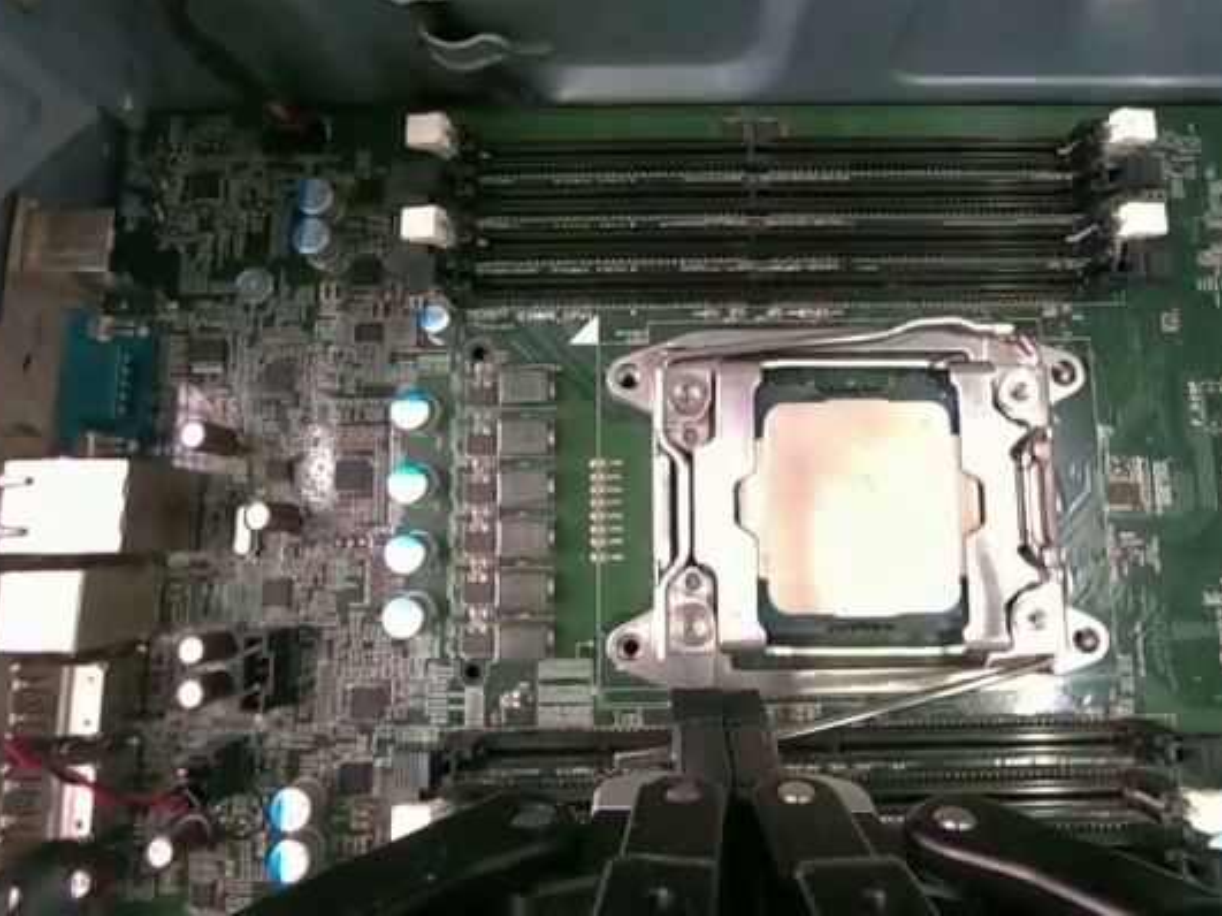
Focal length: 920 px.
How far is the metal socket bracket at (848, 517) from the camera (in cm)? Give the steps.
Physical size: about 7.6 cm
Edge pixels: (838, 329), (859, 696)
Apparent size = sqrt((859 - 838)^2 + (696 - 329)^2) = 368 px
Distance = focal length * physical size / apparent size = 920 * 7.6 / 368 = 19.0 cm
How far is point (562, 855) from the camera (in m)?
0.102
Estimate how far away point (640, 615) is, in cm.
18.7
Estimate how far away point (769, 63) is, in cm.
19.5
